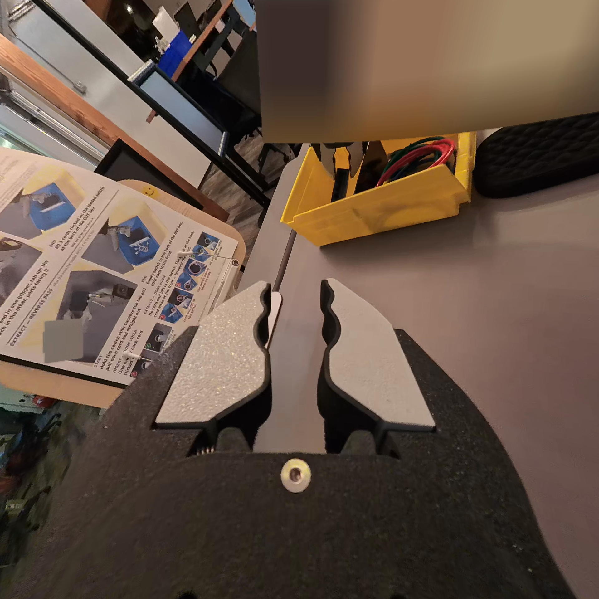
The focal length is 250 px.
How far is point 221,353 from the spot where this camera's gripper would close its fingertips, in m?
0.07

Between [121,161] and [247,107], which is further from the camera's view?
[247,107]

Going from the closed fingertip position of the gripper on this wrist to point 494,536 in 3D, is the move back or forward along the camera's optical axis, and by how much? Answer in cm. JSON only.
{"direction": "back", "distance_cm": 10.1}

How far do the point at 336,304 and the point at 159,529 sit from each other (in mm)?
84

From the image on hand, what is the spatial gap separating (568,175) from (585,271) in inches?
4.90

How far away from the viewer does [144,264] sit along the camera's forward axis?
395 millimetres

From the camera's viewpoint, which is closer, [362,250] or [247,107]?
[362,250]

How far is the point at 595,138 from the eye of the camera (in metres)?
0.28

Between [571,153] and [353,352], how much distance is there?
15.86 inches

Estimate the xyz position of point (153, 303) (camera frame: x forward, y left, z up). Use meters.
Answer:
(0.387, 0.226, -0.006)

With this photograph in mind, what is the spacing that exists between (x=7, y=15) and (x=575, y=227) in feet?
15.11

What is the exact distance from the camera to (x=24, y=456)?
415.2 cm

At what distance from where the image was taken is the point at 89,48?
1.37 meters

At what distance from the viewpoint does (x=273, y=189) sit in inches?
104.63

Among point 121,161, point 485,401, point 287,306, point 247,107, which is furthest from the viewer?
point 247,107

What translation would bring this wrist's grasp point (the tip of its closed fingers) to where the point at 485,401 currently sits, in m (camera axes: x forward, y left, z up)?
(0.110, -0.190, -0.111)

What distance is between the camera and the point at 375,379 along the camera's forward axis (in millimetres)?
74

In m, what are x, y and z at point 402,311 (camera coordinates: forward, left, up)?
(0.355, -0.145, -0.017)

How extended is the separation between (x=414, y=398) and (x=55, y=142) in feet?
15.53

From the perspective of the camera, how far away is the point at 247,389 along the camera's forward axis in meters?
0.07

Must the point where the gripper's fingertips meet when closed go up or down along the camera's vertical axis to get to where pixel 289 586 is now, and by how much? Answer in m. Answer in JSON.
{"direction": "down", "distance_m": 0.051}

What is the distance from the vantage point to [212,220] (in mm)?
465

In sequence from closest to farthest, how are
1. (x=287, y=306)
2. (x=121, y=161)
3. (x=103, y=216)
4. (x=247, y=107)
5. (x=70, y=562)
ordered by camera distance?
(x=70, y=562) → (x=103, y=216) → (x=287, y=306) → (x=121, y=161) → (x=247, y=107)

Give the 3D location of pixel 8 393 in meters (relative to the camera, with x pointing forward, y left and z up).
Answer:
(4.770, 5.528, -1.785)

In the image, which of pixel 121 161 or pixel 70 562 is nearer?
pixel 70 562

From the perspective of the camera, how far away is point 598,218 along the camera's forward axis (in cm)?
26.2

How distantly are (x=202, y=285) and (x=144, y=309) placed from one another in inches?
3.63
